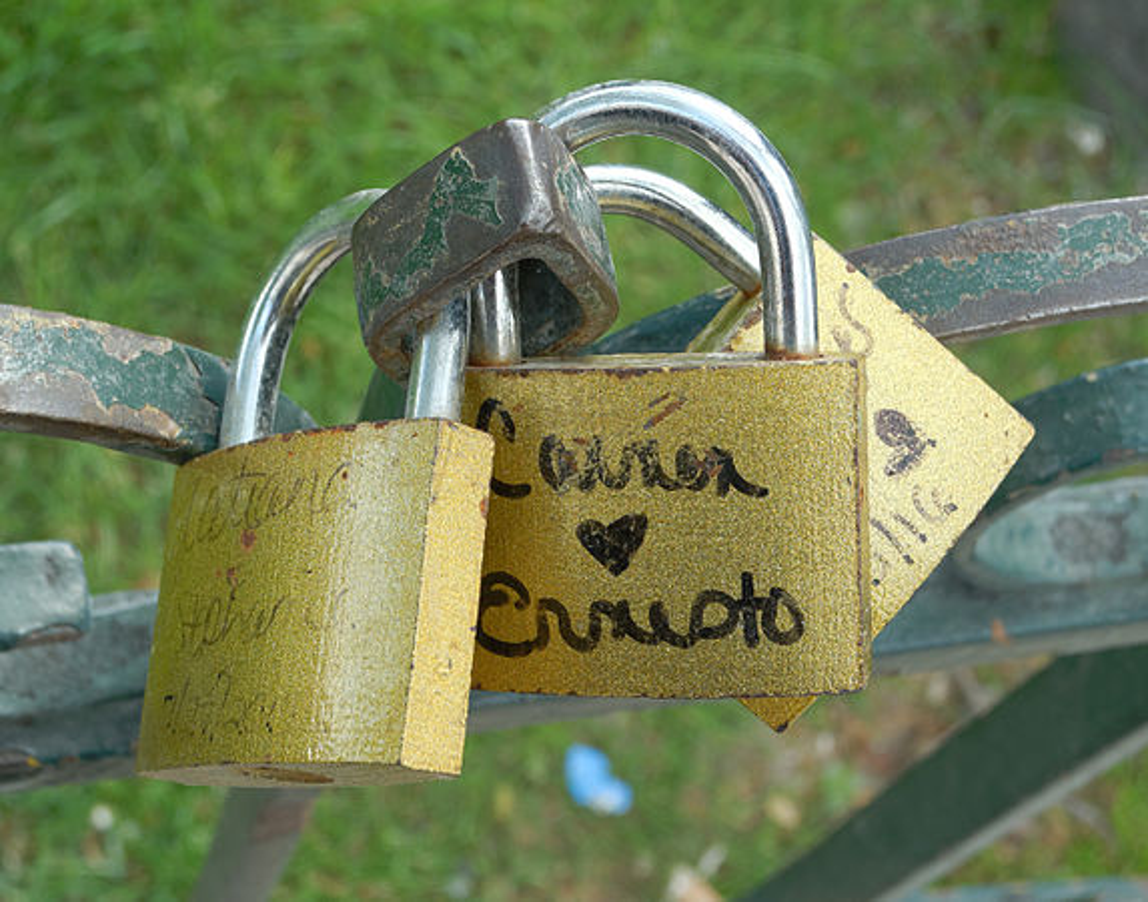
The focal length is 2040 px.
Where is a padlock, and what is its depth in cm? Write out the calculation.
Location: (682, 476)
Opposite edges: (658, 692), (718, 103)
Apparent size = √((718 - 658)² + (692 - 103)²) = 592 px
Actual size ≈ 6.6 cm
Depth = focal length · actual size / apparent size = 2040 · 6.6 / 592 = 22.7 cm
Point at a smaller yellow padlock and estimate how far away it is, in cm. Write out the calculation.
Location: (321, 574)
Opposite edges: (281, 782), (373, 193)
Apparent size = √((373 - 281)² + (782 - 193)²) = 596 px
Actual size ≈ 6.4 cm
Depth = focal length · actual size / apparent size = 2040 · 6.4 / 596 = 21.9 cm
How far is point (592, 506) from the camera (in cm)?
23.0
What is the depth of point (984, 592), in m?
0.293
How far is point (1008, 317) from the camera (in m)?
0.250
